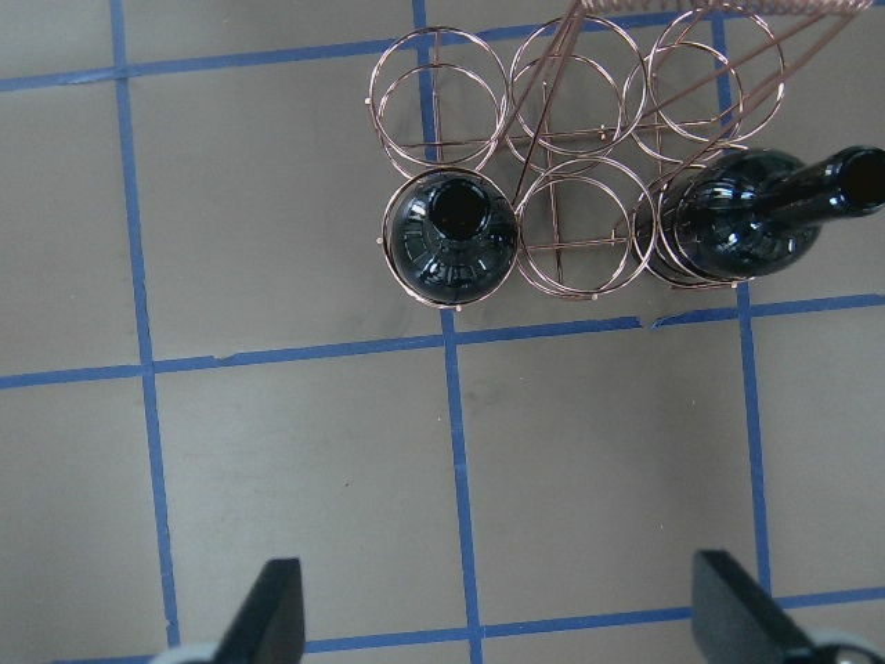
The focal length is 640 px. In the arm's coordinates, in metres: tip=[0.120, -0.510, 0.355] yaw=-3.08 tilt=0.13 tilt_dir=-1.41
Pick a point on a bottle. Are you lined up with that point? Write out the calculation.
Bottle: at (452, 228)
Where the gripper would land: (468, 419)
Gap right in the picture: about -0.009 m
Gap up in the picture: about 0.104 m
Picture right, in the arm's axes = (cos(yaw), sin(yaw)) = (cos(-3.08), sin(-3.08)) = (-0.998, -0.062)
Picture up, in the arm's axes = (-sin(yaw), cos(yaw)) = (0.062, -0.998)
Move = gap right * picture right + gap up * picture up = -0.009 * (-0.998, -0.062) + 0.104 * (0.062, -0.998) = (0.015, -0.103) m
Target = tip + move = (0.120, -0.510) + (0.015, -0.103) = (0.135, -0.613) m
Distance to move = sqrt(0.015^2 + (-0.103)^2) = 0.104 m
Lined up (within 0.02 m)? 0.104 >= 0.02, so no
